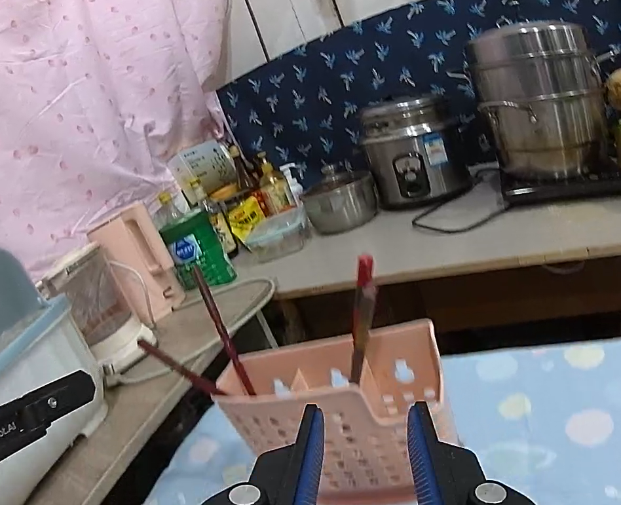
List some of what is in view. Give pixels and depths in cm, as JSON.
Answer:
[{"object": "pink holder", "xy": [361, 435], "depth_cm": 28.3}, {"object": "spotted blue cloth", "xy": [590, 467], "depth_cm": 24.5}]

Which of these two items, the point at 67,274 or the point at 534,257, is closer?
the point at 534,257

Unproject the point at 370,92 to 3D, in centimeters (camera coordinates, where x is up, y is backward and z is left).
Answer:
(47.9, -113.5, -16.3)

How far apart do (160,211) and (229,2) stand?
805 millimetres

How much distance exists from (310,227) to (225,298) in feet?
1.223

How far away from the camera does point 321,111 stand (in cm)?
123.2

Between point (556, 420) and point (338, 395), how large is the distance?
0.223 metres

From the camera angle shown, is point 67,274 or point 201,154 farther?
point 201,154

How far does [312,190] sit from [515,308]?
55.1 cm

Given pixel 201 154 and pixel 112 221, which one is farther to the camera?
pixel 201 154

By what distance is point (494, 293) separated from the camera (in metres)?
0.702

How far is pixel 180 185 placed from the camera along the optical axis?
1209 millimetres

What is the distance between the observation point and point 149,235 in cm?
77.5

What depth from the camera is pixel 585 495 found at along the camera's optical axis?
0.736ft

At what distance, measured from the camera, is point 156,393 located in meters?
0.536

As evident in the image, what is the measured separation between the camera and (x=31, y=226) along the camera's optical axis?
0.722 metres

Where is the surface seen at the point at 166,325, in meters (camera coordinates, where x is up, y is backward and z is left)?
(-0.138, -0.775, 0.294)

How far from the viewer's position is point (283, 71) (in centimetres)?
120.5
